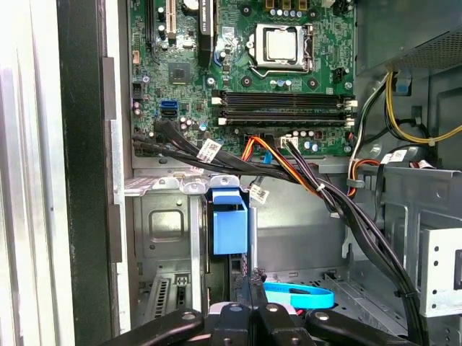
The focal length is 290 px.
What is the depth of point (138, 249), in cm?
31.7
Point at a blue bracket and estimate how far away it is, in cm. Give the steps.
Pixel: (229, 208)
Opposite edges: (229, 189), (231, 254)
Size in pixels = √((231 − 229)² + (254 − 189)²) = 65 px
True size ≈ 4.0 cm
Distance = focal length × true size / size in pixels = 290 × 4.0 / 65 = 17.8 cm
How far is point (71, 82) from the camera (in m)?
0.138
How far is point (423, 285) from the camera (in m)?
0.193
